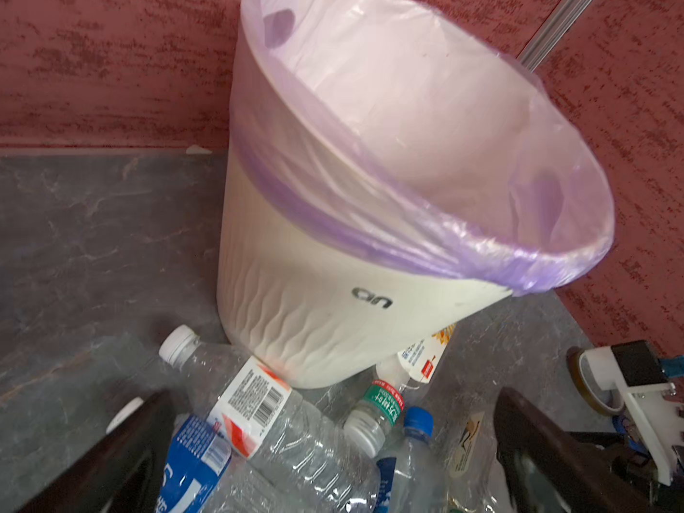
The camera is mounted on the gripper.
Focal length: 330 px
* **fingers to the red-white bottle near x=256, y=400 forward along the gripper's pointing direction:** 12.6 cm
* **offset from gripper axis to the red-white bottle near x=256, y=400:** 6.4 cm to the left, 16.8 cm down
